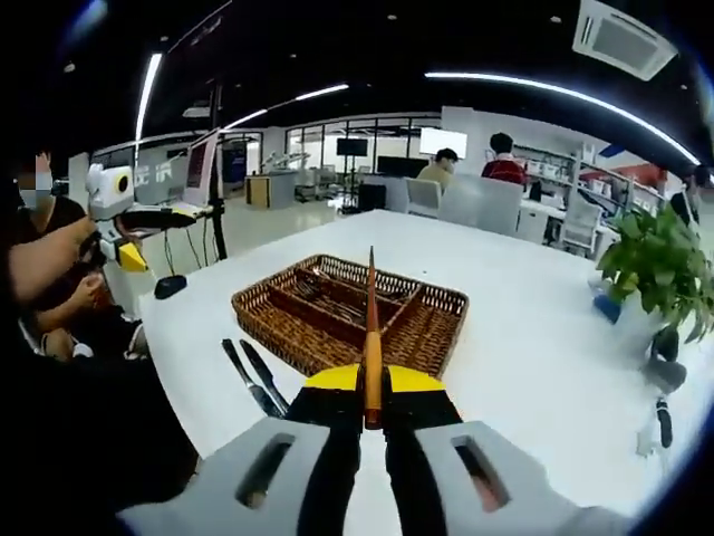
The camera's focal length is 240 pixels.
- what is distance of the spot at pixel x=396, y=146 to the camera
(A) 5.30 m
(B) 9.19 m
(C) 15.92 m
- (A)
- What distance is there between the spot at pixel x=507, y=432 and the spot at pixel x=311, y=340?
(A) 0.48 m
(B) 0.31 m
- (B)
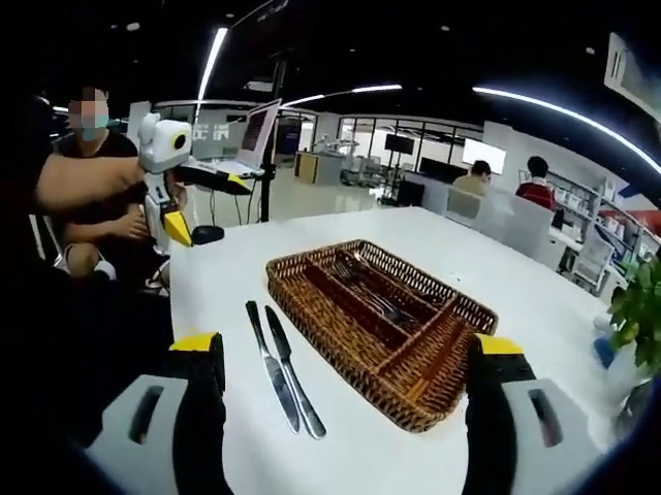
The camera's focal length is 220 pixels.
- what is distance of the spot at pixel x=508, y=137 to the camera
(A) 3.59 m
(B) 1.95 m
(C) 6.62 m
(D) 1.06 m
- (A)
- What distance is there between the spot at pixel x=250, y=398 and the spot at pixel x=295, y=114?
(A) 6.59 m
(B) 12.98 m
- (A)
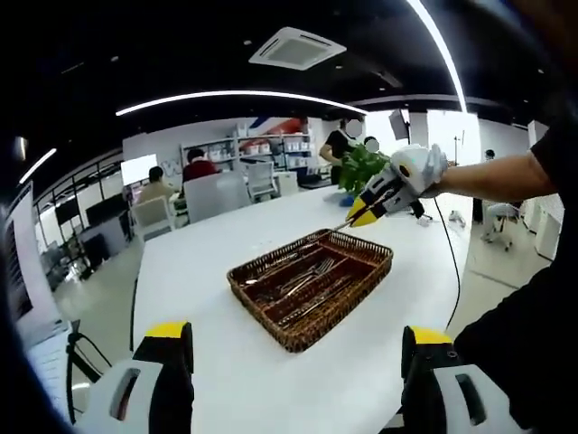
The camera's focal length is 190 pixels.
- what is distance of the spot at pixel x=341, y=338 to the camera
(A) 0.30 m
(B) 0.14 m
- (A)
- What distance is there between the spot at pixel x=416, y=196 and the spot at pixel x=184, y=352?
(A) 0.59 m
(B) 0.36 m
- (B)
